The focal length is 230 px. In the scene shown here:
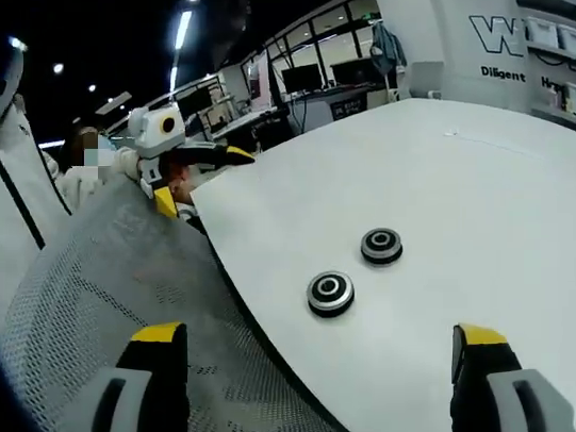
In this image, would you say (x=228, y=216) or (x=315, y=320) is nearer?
(x=315, y=320)

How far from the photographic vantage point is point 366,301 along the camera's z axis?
0.604 ft

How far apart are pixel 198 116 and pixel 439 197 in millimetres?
4029

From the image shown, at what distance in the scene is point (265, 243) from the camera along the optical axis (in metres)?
0.31

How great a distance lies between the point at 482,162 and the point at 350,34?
3.93 metres

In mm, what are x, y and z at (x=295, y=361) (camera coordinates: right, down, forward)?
(3, 120, 159)

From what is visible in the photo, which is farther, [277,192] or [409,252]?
[277,192]

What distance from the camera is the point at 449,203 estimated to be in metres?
0.24

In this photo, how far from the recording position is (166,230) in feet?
1.02

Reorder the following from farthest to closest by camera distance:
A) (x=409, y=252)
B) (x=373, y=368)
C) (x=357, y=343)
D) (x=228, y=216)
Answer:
1. (x=228, y=216)
2. (x=409, y=252)
3. (x=357, y=343)
4. (x=373, y=368)

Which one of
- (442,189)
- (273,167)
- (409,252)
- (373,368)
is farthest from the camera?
(273,167)

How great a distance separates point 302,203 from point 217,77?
5892mm

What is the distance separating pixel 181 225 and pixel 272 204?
0.548ft

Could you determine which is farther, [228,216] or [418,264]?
[228,216]

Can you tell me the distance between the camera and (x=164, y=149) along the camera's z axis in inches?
11.51

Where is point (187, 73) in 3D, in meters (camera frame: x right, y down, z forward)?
(-2.498, -3.375, 4.226)

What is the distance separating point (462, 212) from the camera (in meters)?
0.22

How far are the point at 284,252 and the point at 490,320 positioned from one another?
240 mm

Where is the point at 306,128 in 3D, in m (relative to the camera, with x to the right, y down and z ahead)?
(0.187, -0.993, 2.404)

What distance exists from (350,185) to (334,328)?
0.25m

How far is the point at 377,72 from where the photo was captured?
2.10 meters

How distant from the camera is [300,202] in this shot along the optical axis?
36.9 cm

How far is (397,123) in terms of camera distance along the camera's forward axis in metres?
0.60
